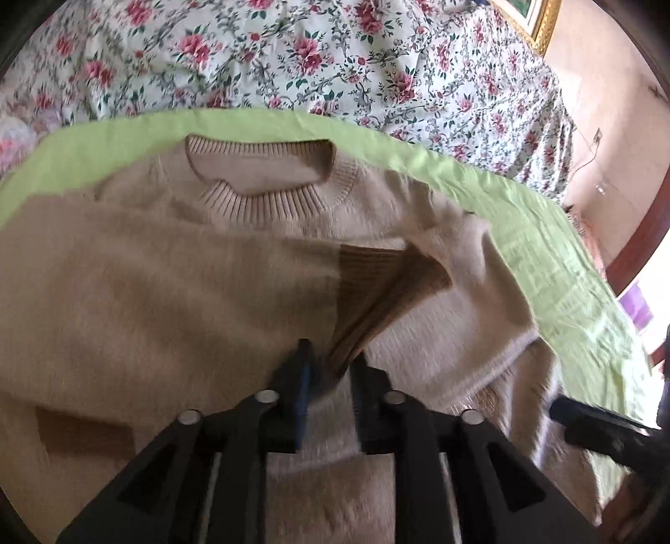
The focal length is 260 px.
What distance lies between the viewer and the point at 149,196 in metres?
0.154

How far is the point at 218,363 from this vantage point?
11.1cm

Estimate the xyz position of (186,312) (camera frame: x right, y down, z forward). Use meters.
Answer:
(-0.075, 0.017, 0.120)

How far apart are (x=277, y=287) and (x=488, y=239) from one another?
24.7cm

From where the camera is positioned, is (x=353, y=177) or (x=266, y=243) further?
(x=353, y=177)

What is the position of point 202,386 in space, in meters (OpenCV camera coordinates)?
(-0.060, 0.050, 0.103)

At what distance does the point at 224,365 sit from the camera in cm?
11.2

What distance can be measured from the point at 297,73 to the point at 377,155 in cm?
15.8

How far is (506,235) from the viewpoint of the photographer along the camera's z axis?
0.306 m

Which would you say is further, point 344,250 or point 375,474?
point 344,250

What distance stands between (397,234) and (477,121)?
37.1cm

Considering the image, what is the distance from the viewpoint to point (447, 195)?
30.6cm

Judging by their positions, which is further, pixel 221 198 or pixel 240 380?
pixel 221 198

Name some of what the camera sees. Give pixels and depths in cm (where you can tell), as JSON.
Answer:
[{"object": "sleeve", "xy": [168, 284], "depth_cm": 12.4}, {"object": "brown cuff", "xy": [376, 288]}, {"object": "flowered quilt", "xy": [293, 55]}, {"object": "beige sweater", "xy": [439, 319], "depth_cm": 19.2}]

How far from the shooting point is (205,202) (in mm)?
169

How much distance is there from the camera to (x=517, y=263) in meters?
0.280

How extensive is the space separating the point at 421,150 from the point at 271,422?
16.95 inches

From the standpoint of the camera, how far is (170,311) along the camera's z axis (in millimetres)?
118
